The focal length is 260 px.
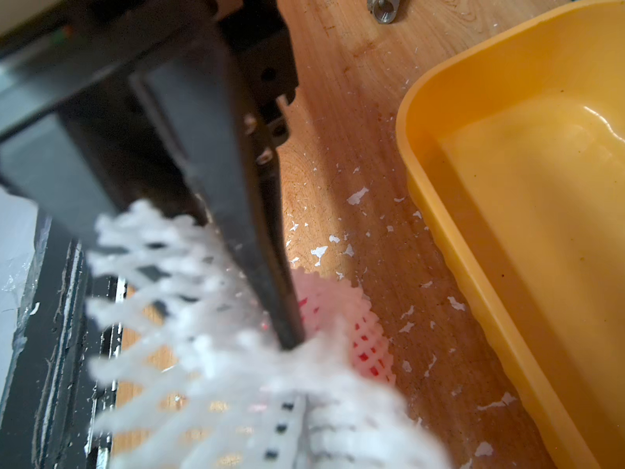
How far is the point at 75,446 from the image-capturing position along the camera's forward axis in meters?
0.209

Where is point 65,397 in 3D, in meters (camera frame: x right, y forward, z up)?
(-0.214, 0.226, -0.131)

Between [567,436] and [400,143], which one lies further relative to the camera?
[400,143]

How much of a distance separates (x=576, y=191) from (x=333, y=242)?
16.6 centimetres

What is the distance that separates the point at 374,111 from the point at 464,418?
228 mm

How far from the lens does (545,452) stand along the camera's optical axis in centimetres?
14.1

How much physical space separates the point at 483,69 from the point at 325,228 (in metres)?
0.151

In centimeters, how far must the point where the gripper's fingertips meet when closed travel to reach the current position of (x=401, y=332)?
10.1

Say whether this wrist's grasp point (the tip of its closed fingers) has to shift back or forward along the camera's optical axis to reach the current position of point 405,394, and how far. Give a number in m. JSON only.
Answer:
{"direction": "forward", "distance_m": 0.069}

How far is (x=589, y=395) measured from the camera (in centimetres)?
14.4

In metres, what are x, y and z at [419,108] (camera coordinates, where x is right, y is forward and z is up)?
(0.071, 0.173, 0.078)

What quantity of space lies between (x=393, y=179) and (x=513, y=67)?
0.347ft

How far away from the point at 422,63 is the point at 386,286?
0.206 m

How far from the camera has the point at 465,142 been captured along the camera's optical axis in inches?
8.22

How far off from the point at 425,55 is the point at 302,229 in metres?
0.200

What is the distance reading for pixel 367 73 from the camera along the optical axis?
26.6cm

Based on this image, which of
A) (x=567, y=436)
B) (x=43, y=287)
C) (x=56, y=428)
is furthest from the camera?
(x=43, y=287)

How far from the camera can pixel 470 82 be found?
0.607ft

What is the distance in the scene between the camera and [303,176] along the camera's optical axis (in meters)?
0.241

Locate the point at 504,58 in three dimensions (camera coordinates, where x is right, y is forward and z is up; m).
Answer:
(0.130, 0.178, 0.112)

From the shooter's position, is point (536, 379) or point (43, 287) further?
point (43, 287)

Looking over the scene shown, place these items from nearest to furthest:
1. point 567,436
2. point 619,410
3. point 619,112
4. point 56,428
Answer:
point 567,436
point 619,410
point 619,112
point 56,428

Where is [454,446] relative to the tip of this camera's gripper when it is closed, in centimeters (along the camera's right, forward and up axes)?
(8.0, 5.5, -6.2)

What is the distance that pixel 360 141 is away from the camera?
239 millimetres

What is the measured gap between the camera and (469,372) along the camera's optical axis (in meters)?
0.161

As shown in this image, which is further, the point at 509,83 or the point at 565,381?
the point at 509,83

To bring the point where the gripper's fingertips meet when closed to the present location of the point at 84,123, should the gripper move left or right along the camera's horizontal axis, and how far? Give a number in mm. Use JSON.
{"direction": "left", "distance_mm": 50}
